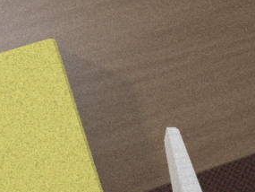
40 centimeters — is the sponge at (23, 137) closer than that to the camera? yep
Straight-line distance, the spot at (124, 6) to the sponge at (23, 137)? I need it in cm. 12.0 centimeters
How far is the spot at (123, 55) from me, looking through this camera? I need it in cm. 26.7 centimeters
